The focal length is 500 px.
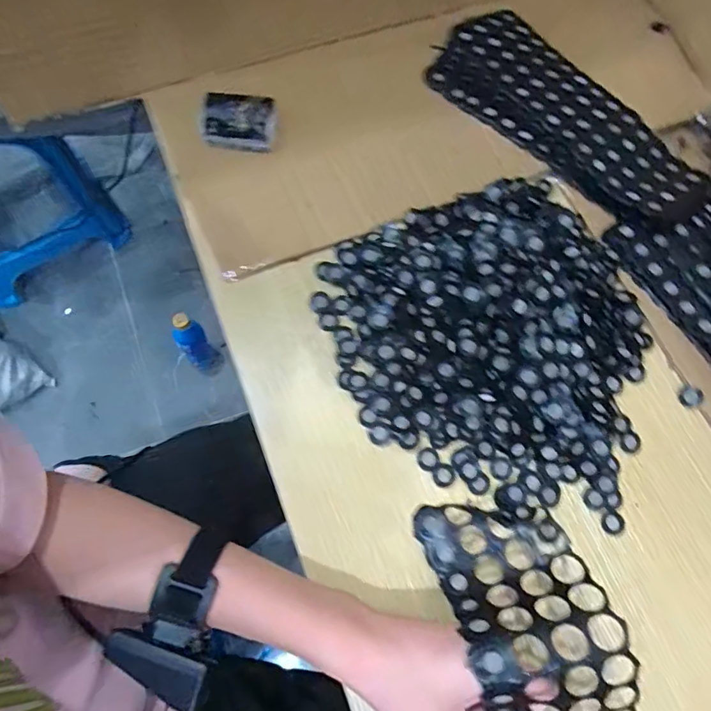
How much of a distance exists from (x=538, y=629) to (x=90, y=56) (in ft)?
2.026

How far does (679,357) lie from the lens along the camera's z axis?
457 mm

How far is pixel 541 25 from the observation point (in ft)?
2.239

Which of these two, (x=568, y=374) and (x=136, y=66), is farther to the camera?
(x=136, y=66)

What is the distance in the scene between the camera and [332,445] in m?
0.399

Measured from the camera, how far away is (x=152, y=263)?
1.326 m

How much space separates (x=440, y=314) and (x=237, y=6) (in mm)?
305

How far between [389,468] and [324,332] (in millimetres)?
126

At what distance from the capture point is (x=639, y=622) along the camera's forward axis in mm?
369

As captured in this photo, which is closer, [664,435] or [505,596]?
[505,596]

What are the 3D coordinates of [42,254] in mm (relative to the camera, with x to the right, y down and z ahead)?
(-706, -228, 1128)

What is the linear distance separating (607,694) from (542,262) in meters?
0.310

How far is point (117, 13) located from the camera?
38.9 centimetres

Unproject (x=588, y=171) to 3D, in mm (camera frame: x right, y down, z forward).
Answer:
(236, -186, 506)

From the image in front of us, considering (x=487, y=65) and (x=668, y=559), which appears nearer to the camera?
(x=668, y=559)

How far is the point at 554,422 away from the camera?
0.397 metres

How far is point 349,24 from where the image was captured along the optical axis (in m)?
0.546

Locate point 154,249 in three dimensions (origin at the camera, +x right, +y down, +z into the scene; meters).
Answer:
(-0.539, -0.282, 1.337)

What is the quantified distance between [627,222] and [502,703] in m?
0.430

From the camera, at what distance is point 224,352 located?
1.180 meters

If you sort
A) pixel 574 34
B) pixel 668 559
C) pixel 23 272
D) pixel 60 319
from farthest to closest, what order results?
pixel 60 319, pixel 23 272, pixel 574 34, pixel 668 559

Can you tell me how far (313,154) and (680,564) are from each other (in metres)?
0.488

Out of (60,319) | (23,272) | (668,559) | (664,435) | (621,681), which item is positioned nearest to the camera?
(621,681)
